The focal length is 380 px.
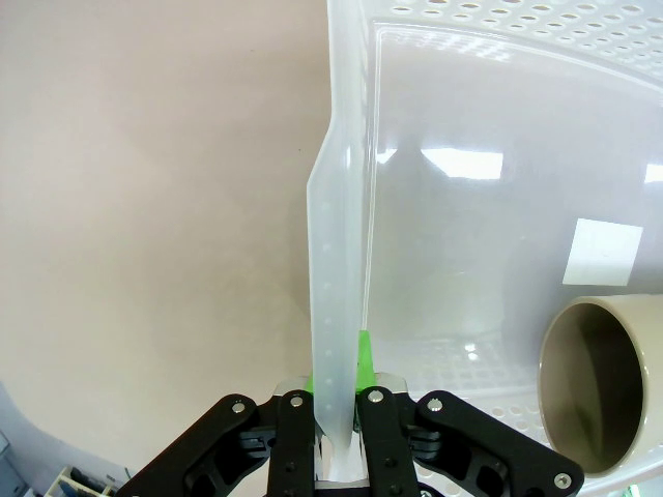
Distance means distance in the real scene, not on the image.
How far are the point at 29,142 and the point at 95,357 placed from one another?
0.17 m

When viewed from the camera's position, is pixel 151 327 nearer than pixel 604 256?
No

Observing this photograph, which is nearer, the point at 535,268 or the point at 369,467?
the point at 369,467

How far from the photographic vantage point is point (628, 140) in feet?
0.50

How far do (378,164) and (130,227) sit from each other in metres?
0.15

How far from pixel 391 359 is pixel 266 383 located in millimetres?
83

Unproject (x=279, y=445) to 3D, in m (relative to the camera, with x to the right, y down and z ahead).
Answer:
(-0.013, 0.048, 0.085)

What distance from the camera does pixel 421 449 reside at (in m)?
0.10

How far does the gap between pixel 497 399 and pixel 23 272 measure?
14.33 inches

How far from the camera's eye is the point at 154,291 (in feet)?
0.70

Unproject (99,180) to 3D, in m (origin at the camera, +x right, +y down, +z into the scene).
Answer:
(-0.138, -0.043, 0.191)

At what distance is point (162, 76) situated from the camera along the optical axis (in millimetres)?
165

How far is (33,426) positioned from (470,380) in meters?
0.50

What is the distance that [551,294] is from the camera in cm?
18.5

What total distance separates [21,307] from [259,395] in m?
0.23

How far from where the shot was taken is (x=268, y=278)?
200mm

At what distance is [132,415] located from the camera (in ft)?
0.89

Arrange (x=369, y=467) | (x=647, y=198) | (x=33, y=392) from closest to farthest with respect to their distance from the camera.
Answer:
(x=369, y=467)
(x=647, y=198)
(x=33, y=392)

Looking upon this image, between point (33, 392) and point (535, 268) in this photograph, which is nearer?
point (535, 268)

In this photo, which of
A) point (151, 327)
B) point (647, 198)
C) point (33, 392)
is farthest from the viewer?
point (33, 392)

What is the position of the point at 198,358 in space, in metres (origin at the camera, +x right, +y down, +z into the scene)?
(-0.087, 0.069, 0.230)

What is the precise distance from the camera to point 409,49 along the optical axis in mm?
147

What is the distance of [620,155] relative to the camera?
15.6cm
